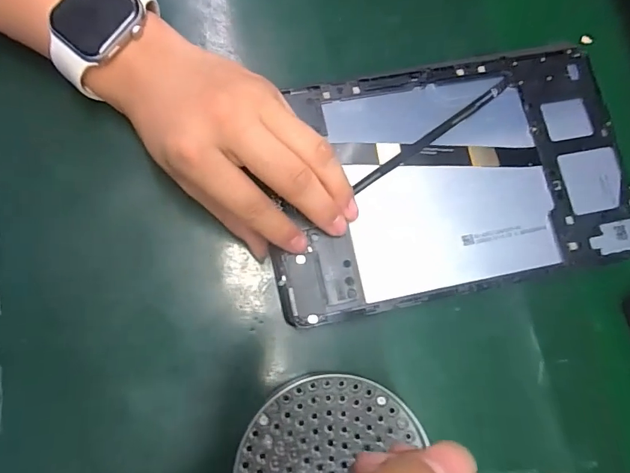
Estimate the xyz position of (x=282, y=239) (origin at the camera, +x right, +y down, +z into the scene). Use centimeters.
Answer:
(-1.9, 0.2, 25.4)

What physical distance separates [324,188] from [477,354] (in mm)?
158

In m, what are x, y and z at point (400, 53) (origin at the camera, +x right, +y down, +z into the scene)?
(0.068, -0.147, 0.360)

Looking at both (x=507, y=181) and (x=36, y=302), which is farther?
(x=507, y=181)

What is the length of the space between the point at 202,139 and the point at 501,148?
7.76 inches

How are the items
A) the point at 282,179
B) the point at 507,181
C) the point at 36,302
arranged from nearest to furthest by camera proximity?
the point at 282,179 → the point at 36,302 → the point at 507,181

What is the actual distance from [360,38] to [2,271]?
0.305 metres

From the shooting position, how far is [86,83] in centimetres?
26.1

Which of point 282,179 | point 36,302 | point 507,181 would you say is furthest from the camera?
point 507,181

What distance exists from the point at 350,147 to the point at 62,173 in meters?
0.189

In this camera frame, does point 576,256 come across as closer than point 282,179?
No

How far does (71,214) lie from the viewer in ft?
0.910

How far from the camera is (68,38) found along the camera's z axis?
0.238 meters

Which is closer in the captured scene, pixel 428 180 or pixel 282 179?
pixel 282 179

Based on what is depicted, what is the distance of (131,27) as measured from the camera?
0.244 m

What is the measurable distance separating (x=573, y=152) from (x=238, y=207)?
0.230 m

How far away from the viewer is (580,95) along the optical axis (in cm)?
31.4

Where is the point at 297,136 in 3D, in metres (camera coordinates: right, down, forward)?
(-0.009, -0.053, 0.237)

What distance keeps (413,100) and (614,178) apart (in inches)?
5.67

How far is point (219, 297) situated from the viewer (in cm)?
28.3

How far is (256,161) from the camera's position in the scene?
0.743 ft

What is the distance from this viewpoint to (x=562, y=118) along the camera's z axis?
309mm

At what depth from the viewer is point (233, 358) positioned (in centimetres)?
27.8
